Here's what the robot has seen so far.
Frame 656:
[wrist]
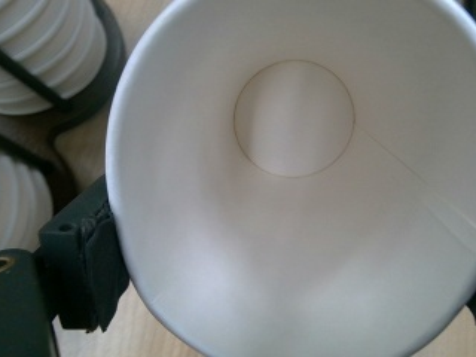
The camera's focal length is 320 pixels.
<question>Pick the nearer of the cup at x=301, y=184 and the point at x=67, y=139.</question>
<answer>The cup at x=301, y=184.</answer>
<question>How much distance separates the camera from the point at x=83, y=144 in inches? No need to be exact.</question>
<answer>8in.</answer>
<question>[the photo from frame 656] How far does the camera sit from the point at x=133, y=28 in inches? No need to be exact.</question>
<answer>8in.</answer>
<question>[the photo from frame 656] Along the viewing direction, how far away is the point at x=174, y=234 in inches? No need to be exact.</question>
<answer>4in.</answer>
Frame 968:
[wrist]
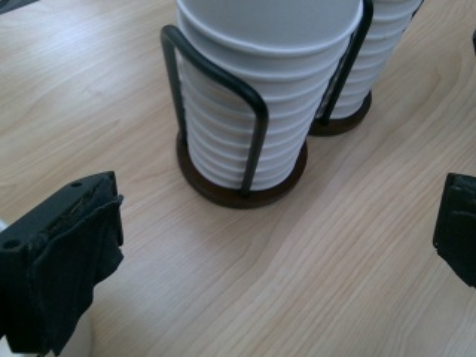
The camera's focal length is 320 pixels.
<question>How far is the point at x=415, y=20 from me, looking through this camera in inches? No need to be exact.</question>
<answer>15in.</answer>
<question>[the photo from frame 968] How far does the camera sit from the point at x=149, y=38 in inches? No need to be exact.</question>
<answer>13in.</answer>
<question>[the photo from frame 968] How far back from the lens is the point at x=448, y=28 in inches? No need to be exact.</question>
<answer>15in.</answer>
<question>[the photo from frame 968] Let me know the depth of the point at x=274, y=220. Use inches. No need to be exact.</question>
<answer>10in.</answer>
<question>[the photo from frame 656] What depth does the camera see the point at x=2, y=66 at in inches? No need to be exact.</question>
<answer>5in.</answer>
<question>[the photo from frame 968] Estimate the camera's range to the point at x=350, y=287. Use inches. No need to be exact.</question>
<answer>9in.</answer>
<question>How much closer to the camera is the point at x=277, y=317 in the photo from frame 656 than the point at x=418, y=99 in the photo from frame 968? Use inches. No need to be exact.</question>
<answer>9in.</answer>
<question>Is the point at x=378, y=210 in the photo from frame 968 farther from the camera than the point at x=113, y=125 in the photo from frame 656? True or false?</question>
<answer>True.</answer>
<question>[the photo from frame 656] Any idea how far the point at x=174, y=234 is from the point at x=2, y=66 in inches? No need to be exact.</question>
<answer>4in.</answer>
